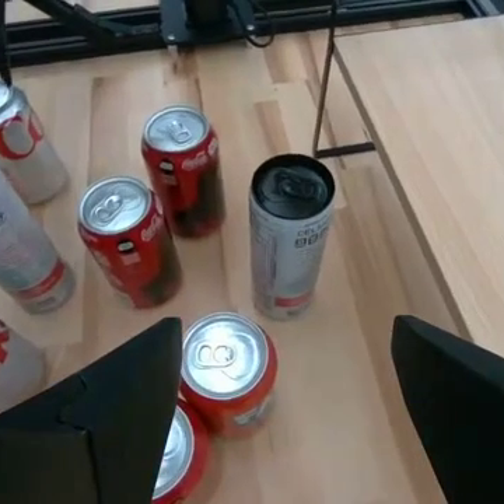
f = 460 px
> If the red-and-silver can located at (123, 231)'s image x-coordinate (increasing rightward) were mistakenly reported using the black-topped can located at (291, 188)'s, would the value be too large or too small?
too large
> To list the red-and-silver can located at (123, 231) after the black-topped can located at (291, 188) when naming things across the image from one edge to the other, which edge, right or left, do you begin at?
right
